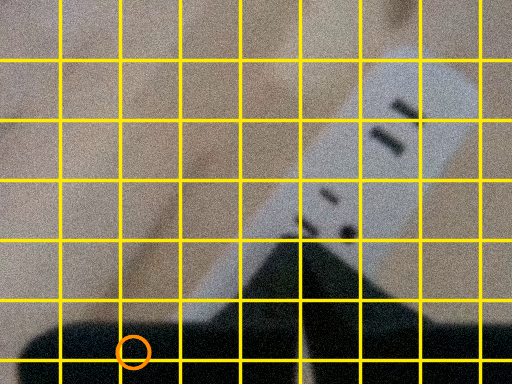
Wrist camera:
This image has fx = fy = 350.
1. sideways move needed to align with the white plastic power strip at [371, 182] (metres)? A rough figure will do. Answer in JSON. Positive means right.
{"right_m": 0.02}
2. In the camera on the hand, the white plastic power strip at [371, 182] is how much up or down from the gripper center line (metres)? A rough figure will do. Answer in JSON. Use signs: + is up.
{"up_m": 0.02}
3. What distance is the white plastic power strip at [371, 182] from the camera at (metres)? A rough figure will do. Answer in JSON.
{"estimate_m": 0.11}
